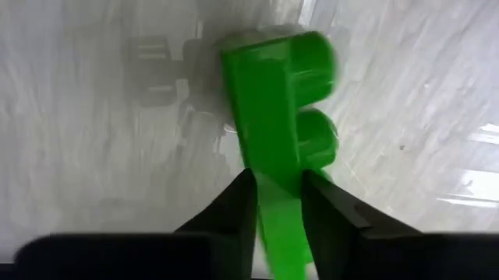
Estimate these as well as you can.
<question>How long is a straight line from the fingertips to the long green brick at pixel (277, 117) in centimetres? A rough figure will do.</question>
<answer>3</answer>
